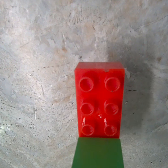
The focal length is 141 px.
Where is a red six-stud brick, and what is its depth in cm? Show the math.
Location: (99, 99)
Edges: (76, 100), (122, 100)
Apparent size = 122 - 76 = 46 px
True size: about 3.2 cm
Depth = focal length * true size / apparent size = 141 * 3.2 / 46 = 9.8 cm
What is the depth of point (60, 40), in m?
0.136
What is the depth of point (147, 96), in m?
0.159
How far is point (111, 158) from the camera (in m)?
0.092
